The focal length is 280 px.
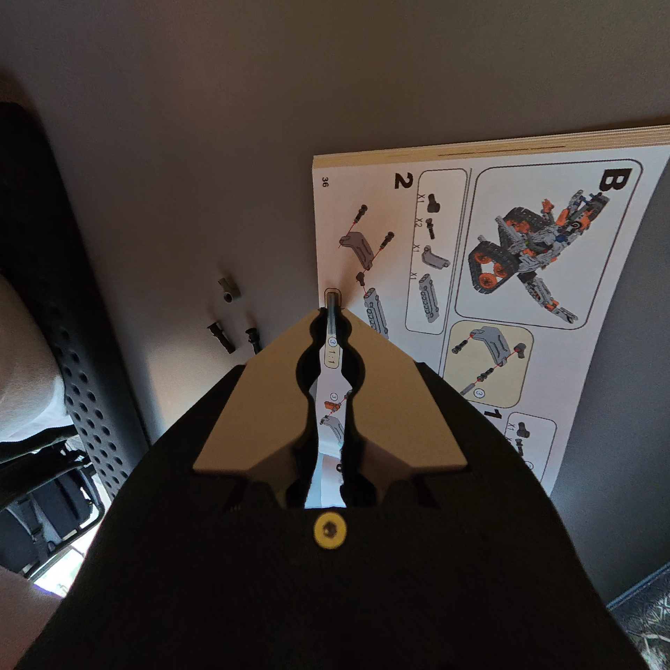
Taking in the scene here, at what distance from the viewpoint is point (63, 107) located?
17.2cm

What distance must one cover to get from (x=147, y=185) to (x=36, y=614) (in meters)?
0.398

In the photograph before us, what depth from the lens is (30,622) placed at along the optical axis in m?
0.255

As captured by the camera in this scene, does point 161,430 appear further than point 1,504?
No

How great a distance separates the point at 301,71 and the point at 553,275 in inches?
5.29

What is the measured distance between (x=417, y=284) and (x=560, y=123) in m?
0.072

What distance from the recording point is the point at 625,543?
14.4cm

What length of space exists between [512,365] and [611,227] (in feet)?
0.201

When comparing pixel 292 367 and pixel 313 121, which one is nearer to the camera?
pixel 292 367

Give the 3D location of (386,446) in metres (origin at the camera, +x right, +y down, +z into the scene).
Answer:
(0.013, 0.027, 0.069)

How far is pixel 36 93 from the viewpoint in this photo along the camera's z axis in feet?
0.576

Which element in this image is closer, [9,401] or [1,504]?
[9,401]

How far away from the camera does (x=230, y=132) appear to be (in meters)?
0.140

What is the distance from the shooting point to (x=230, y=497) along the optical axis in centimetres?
5.9

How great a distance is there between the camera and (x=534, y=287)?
116mm

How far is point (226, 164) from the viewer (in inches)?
5.81

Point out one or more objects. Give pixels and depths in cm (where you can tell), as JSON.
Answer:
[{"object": "grey axle", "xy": [331, 303]}, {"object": "booklet", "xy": [543, 362], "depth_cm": 12.2}]

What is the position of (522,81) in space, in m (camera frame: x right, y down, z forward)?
(0.064, -0.086, 0.096)
